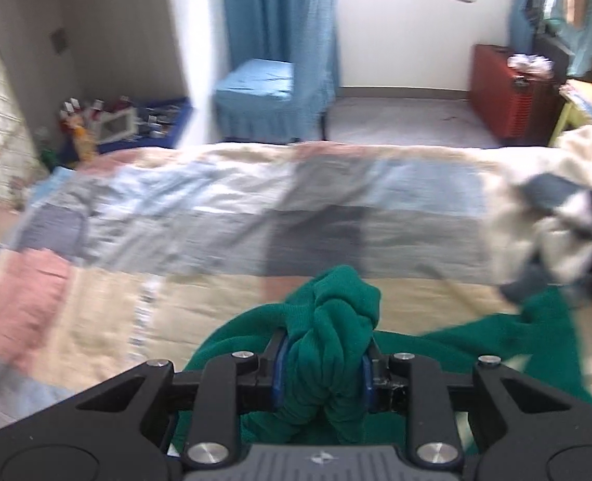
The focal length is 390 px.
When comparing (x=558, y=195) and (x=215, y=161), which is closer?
(x=558, y=195)

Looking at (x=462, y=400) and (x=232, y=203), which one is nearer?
(x=462, y=400)

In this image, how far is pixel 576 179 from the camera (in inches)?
25.94

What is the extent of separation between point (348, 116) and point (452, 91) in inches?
29.24

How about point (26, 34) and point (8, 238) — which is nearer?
point (8, 238)

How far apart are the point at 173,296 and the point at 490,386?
65.6 cm

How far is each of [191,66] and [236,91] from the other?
24.7cm

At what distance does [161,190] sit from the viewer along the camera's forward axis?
33.95 inches

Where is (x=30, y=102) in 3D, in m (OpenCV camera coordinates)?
(-0.907, -0.465, 1.029)

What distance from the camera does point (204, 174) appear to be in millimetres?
888

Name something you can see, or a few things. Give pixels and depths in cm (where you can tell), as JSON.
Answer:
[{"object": "red cabinet", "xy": [507, 88], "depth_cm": 172.1}, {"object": "sweatshirt", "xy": [330, 316]}, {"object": "blue chair", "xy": [267, 93], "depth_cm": 153.7}]

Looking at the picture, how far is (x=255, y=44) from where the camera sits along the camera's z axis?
1.955 m

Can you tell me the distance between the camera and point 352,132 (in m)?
2.100

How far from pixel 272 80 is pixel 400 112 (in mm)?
961

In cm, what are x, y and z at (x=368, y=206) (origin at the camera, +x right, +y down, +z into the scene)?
(14.5, -6.9, 77.7)

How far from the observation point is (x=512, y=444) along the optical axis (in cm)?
5.5

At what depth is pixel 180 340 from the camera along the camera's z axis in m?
0.613

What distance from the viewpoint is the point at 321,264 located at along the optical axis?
0.698m
